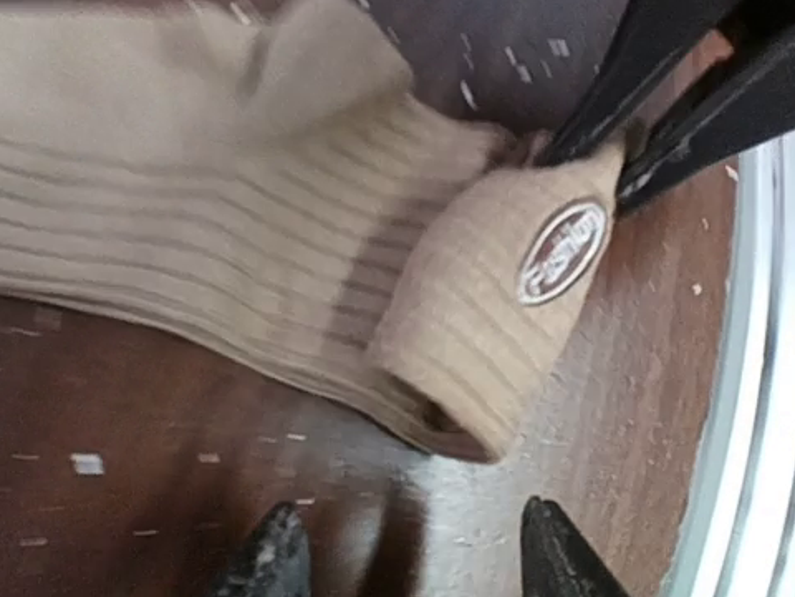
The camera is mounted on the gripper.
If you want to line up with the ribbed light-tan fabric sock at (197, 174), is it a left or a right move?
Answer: Easy: left.
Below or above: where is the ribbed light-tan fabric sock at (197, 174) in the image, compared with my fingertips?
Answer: In the image, the ribbed light-tan fabric sock at (197, 174) is above the fingertips.
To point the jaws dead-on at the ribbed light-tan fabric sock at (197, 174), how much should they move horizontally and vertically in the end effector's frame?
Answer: Aligning the claw with the ribbed light-tan fabric sock at (197, 174) in the gripper's frame takes 2.1 in to the left and 1.9 in up.
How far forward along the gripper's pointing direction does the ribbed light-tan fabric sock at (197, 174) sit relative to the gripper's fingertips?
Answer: Estimated 2.3 in.
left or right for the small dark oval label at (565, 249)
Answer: Right, that's it.
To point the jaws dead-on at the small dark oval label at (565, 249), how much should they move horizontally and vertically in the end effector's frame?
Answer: Aligning the claw with the small dark oval label at (565, 249) in the end effector's frame takes 1.2 in to the right and 1.5 in up.
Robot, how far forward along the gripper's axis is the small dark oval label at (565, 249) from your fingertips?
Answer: The small dark oval label at (565, 249) is 1.4 in ahead.
